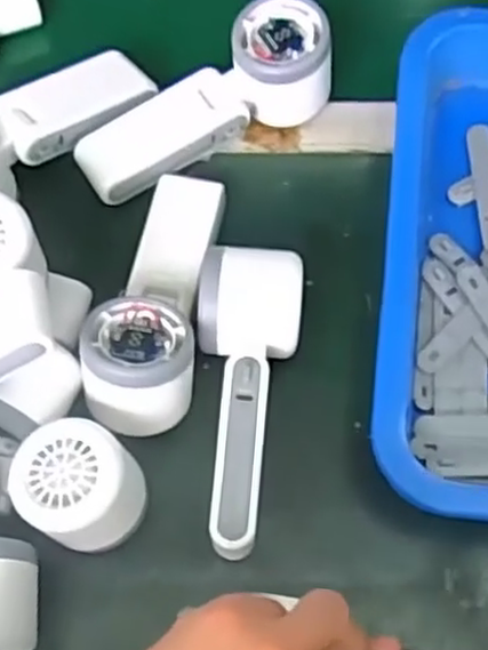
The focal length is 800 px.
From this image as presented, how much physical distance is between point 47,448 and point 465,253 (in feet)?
0.891

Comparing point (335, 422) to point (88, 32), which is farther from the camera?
point (88, 32)

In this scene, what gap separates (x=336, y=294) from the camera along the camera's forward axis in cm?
49.2

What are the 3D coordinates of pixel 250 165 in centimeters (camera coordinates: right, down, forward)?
(0.4, -9.9, 53.3)

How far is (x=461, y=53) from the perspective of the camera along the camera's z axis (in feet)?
1.809

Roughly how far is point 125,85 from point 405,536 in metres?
0.327

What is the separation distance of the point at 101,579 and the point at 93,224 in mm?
225

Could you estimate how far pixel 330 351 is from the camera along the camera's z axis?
18.57 inches

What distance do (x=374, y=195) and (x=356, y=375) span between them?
0.124 metres

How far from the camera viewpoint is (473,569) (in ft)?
1.337

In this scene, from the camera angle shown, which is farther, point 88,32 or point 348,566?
point 88,32

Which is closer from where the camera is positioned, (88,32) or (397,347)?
(397,347)

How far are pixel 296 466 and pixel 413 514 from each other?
69mm

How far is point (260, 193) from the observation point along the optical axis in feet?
1.717

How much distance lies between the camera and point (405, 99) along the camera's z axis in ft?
1.665

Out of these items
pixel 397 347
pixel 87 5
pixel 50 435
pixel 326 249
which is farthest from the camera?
pixel 87 5

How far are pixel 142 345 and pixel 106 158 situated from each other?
0.151 m

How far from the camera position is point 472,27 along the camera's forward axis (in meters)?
0.544

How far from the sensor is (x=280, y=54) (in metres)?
0.505

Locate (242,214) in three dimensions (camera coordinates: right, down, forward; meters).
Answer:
(-0.001, -0.067, 0.516)

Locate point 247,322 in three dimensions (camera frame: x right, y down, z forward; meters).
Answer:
(0.002, 0.000, 0.430)

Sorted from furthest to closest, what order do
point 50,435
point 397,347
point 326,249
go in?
point 326,249 > point 397,347 > point 50,435

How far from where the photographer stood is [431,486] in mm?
400
